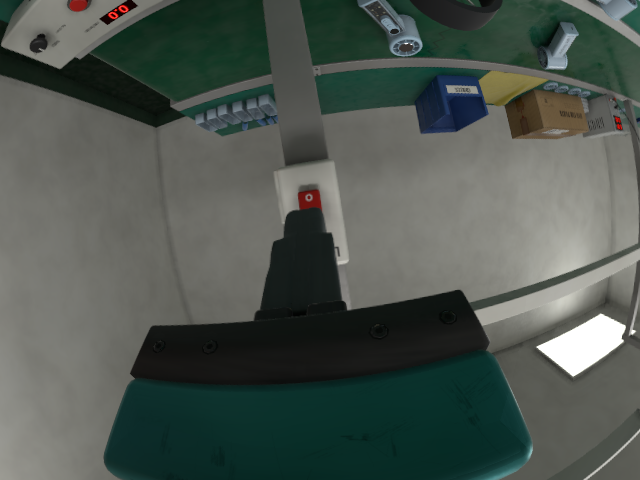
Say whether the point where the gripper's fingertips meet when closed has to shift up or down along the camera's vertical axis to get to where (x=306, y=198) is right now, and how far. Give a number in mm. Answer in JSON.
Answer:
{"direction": "up", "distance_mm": 23}

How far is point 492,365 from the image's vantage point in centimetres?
4.4

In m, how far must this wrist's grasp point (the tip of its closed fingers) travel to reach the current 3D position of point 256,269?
1.972

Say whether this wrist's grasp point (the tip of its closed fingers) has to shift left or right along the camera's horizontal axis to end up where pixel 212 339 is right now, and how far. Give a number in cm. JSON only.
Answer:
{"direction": "left", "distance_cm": 2.2}

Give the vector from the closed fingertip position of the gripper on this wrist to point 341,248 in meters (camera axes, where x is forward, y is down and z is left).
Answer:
(0.043, 0.012, -0.023)

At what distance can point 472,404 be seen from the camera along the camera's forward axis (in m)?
0.038

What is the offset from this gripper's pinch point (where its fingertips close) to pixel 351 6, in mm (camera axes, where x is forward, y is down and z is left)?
(169, -383, -59)

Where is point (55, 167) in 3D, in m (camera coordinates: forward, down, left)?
(0.896, -0.394, 1.437)

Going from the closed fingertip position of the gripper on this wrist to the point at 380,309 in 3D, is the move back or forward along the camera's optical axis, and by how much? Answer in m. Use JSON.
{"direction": "back", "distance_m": 0.088}

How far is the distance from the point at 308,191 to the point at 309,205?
0.034ft

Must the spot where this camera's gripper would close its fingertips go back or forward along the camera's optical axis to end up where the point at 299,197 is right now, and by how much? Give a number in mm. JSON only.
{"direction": "forward", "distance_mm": 34}

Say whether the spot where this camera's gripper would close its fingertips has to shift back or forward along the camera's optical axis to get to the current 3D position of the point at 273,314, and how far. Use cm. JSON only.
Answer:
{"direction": "back", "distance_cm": 7.3}

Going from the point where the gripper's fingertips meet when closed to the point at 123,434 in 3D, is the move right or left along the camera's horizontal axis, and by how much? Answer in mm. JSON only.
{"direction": "left", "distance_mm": 39}

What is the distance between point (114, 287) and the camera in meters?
1.321

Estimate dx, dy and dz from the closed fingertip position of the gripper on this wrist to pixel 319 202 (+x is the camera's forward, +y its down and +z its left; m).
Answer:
(0.032, -0.020, -0.007)

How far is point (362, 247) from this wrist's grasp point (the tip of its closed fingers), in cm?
186.4

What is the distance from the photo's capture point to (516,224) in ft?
6.232

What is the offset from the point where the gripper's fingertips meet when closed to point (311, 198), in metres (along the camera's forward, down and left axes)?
(0.032, -0.023, -0.001)

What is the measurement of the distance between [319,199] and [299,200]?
0.047 ft
